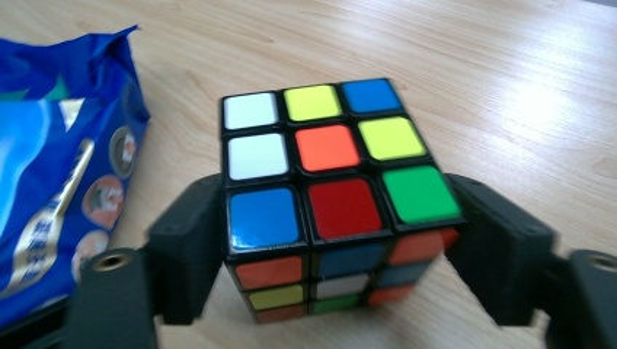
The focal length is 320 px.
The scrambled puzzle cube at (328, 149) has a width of 2.0 in.
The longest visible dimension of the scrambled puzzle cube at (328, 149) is 3.0 in.
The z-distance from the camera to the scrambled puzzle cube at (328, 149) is 3.2 in.
